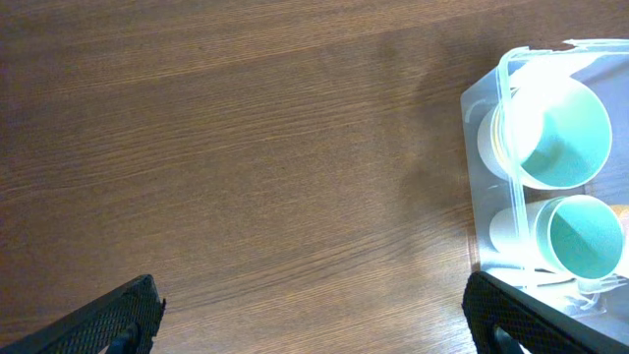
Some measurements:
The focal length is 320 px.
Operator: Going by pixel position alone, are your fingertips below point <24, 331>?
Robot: no
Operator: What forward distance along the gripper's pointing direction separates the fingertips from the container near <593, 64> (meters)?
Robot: 0.289 m
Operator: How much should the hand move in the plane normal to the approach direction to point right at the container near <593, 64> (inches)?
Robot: right 11.7 in; up 1.3 in
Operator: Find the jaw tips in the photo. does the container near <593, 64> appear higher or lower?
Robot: higher
